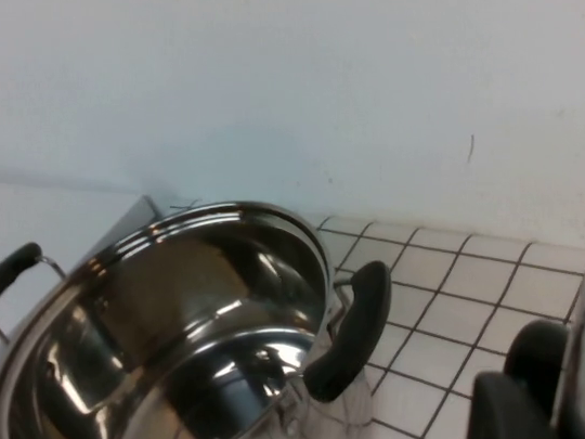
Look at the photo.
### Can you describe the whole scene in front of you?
A shiny metal pot with two black handles fills the lower left, tilted so that its empty-looking interior faces the camera. Behind it are a plain pale wall with a small dark mark and a white surface crossed by dark grid lines. Some blurry dark and pale shapes appear at the lower right edge.

### Answer this for the image: the point at 109,129 closer to the camera than the open steel pot seen at 167,338?
No

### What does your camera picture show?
It shows a shiny, open metal pot with black handles, tilted in front of a white wall and a white surface with a dark grid pattern.

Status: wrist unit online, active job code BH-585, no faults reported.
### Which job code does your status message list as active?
The active job code is BH-585.

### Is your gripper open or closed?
I can't tell, because my gripper isn't clearly visible in this view.

